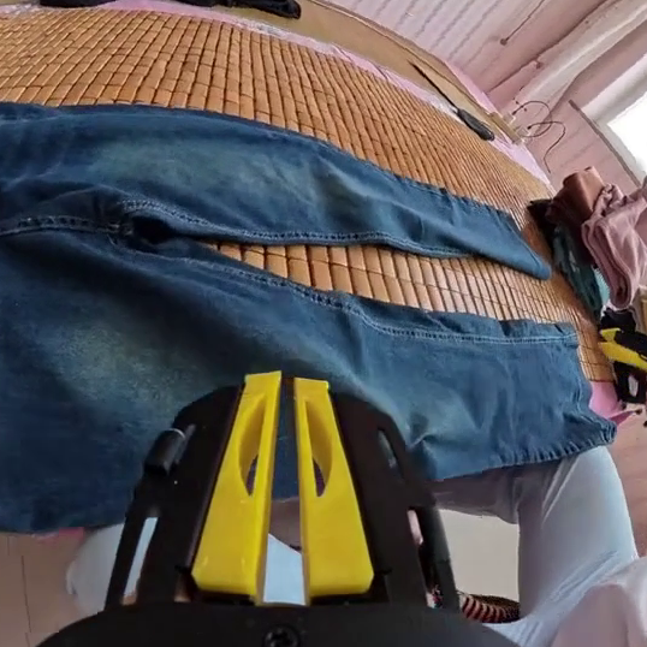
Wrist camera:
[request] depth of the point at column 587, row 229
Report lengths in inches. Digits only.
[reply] 25.9
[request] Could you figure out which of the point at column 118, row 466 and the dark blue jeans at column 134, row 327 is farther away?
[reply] dark blue jeans at column 134, row 327
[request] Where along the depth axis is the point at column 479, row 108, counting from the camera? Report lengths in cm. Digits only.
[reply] 123.5
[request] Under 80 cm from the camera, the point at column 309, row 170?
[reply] yep
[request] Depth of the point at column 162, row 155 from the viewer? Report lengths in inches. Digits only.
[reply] 12.1
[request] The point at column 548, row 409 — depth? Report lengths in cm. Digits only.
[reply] 46.9
